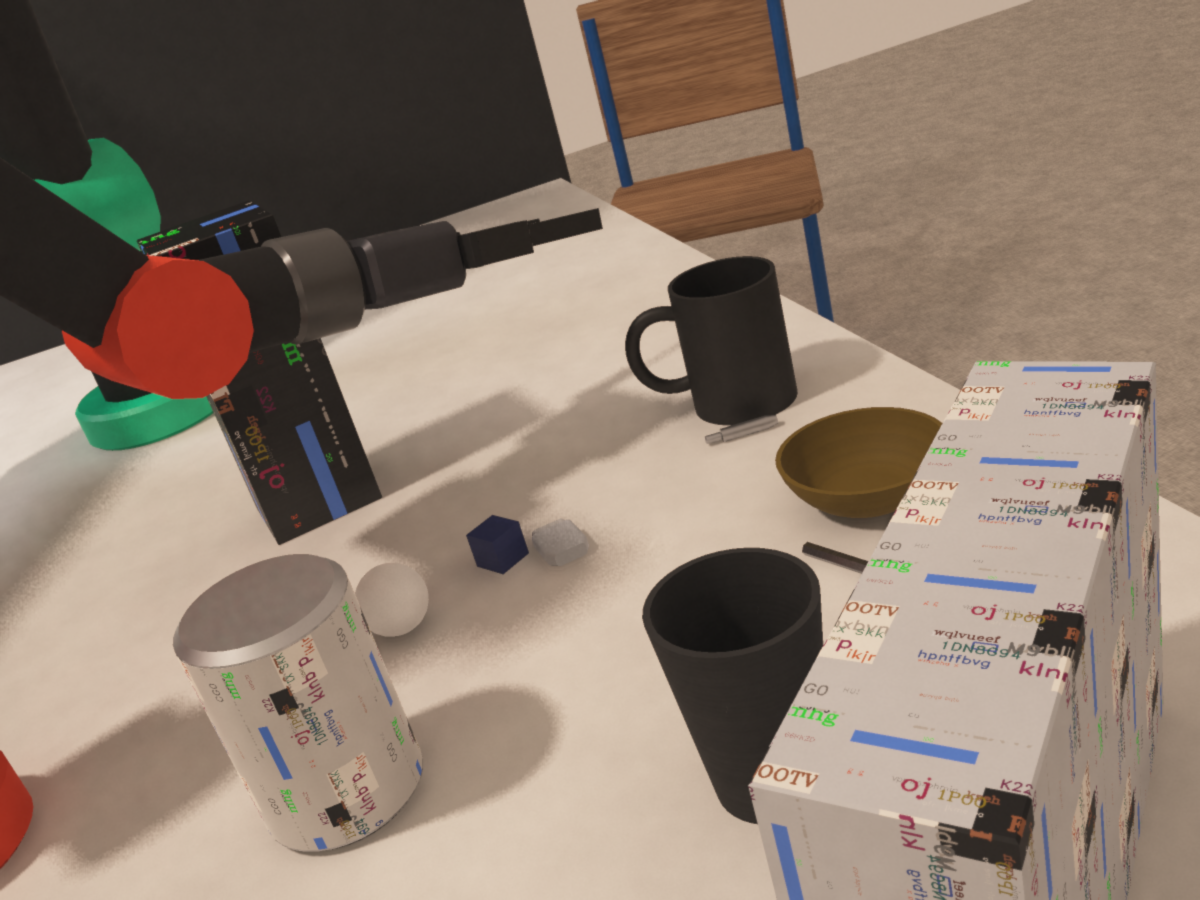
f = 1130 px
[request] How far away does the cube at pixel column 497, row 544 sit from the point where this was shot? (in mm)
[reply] 641 mm.
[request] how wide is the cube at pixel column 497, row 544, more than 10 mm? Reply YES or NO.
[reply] YES.
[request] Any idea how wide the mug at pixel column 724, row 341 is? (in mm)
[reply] 105 mm.
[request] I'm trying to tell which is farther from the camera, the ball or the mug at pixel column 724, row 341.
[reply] The mug.
